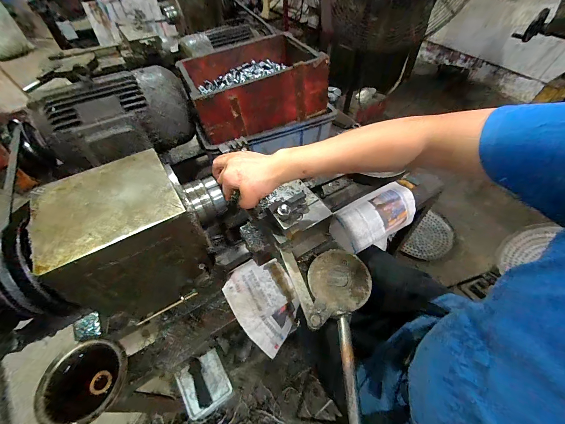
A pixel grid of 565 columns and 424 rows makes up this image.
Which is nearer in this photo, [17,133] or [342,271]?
[342,271]

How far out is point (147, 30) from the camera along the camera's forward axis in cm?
104.6

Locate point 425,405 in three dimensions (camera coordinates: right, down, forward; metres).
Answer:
(0.164, 0.222, 0.294)

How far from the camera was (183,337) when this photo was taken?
1.721 ft

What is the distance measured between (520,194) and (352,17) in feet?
7.47

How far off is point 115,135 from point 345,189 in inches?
19.63

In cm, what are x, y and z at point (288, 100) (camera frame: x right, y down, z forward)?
(1.6, -28.8, 66.5)

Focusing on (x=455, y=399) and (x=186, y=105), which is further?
(x=186, y=105)

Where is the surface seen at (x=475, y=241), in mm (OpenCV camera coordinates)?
(1139, 176, 1509)

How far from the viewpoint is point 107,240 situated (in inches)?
12.19

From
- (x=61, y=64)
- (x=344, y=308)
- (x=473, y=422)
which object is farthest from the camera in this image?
(x=61, y=64)

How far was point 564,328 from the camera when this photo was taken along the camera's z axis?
171 mm

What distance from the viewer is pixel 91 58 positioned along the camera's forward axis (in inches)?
40.96

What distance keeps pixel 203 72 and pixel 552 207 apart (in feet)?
2.65

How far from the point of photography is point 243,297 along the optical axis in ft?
1.82

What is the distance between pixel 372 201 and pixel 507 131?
0.44 metres

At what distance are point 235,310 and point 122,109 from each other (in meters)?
0.50

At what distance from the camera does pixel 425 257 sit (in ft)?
4.69

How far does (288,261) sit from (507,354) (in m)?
0.27

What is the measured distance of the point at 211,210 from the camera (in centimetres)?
42.7

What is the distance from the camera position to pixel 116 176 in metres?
0.37

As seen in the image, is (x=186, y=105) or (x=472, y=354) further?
(x=186, y=105)

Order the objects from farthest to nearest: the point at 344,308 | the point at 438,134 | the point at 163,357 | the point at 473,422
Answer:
the point at 163,357 > the point at 344,308 > the point at 438,134 > the point at 473,422
